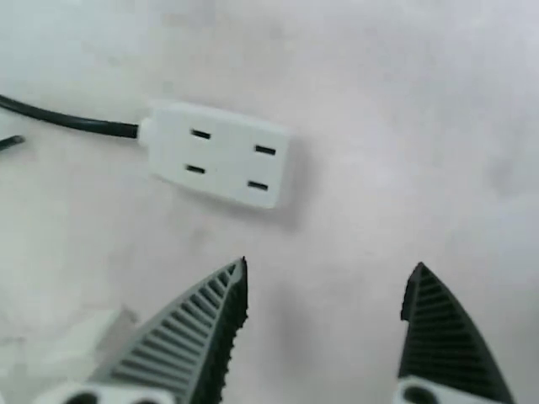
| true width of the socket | 0.03 metres |
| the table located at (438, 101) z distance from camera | 0.12 metres |
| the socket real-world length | 0.05 metres |
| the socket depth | 0.13 metres |
